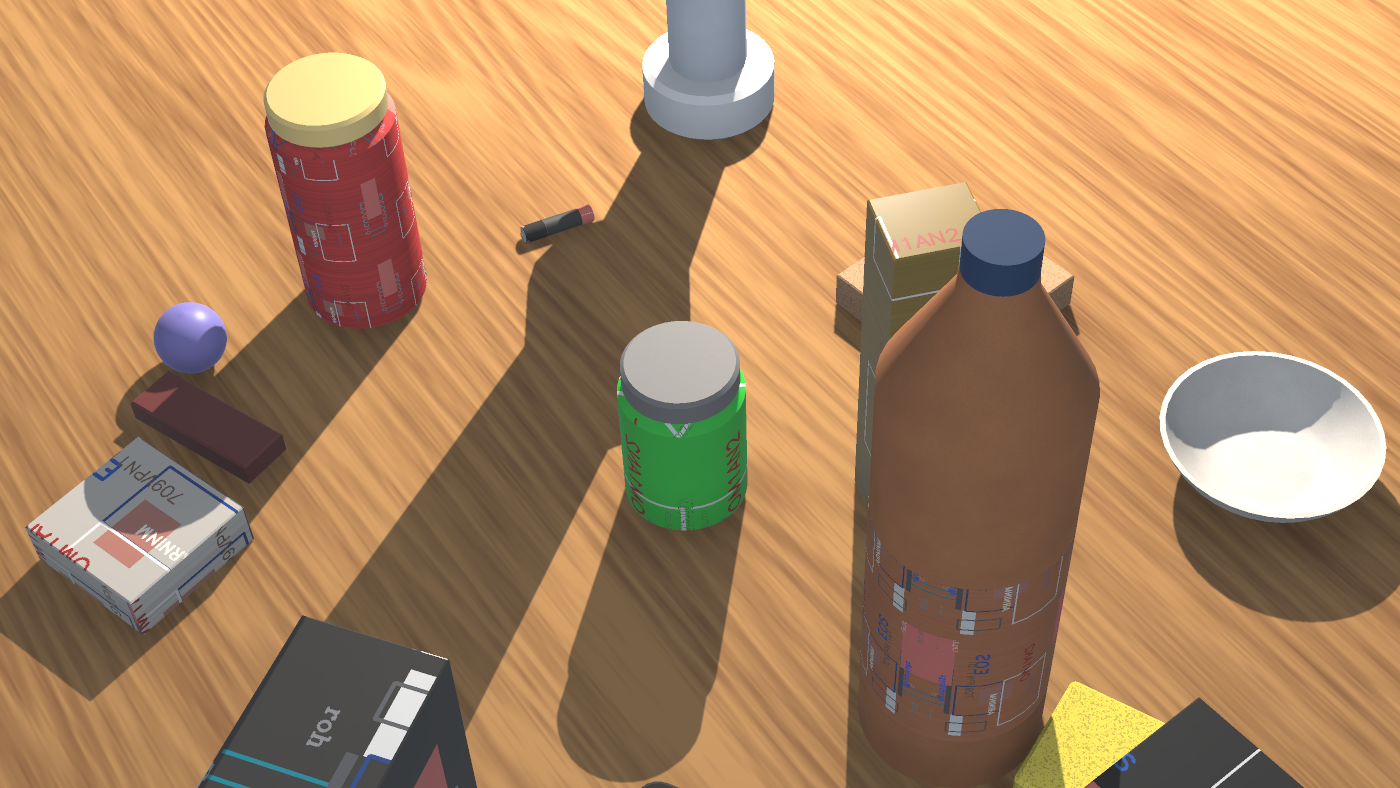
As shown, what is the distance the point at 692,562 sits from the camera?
1.011 m

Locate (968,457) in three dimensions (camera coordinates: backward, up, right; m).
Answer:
(-0.746, -0.024, 0.102)

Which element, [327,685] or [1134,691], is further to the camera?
[1134,691]

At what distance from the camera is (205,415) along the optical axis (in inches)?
42.12

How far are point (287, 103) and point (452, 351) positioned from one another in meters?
0.172

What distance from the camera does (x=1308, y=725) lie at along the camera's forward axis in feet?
3.070

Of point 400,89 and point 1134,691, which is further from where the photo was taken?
point 400,89

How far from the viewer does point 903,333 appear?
2.528ft

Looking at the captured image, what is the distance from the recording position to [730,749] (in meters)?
0.936

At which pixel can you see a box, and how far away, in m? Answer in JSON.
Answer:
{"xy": [140, 534], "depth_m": 0.999}

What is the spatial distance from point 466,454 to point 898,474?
353mm

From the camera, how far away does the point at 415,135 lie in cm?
124.4

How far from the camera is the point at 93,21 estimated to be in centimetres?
133.3

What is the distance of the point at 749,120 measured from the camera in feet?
4.024

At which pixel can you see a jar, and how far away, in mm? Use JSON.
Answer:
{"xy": [683, 425], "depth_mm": 963}

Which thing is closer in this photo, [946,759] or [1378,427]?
[946,759]

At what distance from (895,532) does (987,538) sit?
0.042 meters

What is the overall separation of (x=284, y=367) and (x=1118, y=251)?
0.486m

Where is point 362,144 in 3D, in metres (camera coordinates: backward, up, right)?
(-1.033, 0.131, -0.177)
